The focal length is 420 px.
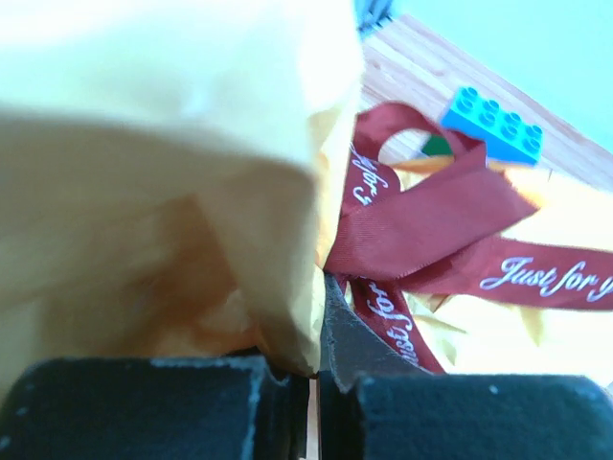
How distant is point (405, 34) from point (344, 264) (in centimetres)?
50.2

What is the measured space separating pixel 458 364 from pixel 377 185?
7.3cm

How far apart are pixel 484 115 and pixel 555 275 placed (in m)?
0.135

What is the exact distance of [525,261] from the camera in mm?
148

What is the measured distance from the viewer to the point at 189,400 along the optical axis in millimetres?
32

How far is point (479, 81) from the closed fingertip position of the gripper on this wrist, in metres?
0.482

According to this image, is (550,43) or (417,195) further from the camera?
(550,43)

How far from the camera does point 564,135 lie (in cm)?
51.3

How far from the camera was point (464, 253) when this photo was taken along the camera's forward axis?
0.472 ft

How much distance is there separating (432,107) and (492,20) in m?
0.177

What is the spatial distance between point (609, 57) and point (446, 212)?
500 mm

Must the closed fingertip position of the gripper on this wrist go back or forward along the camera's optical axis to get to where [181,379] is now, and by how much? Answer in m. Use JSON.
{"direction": "back", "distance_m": 0.116}

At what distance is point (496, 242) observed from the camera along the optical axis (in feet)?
0.480

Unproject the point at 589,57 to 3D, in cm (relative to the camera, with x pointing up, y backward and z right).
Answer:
(20.9, -48.8, 34.3)

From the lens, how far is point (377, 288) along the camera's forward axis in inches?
5.55

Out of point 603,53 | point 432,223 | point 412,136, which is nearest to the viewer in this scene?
point 432,223

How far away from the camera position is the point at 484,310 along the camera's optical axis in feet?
0.503

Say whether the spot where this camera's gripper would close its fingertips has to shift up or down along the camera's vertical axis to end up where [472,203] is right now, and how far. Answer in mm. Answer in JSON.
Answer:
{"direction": "up", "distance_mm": 28}

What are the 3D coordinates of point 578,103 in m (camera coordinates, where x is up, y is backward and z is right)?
(0.163, -0.522, 0.353)

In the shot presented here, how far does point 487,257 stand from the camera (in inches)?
5.75

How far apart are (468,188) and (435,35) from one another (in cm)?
49.5

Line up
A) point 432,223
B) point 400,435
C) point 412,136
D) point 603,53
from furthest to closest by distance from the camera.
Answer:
point 603,53 → point 412,136 → point 432,223 → point 400,435

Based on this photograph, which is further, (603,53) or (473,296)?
(603,53)

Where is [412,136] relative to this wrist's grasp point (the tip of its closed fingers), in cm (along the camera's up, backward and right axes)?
(11.5, -27.6, 10.6)

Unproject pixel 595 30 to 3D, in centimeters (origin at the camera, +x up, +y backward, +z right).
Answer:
(23.3, -47.0, 33.7)

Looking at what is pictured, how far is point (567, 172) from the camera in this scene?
47.1 cm

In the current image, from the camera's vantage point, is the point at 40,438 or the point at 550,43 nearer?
the point at 40,438
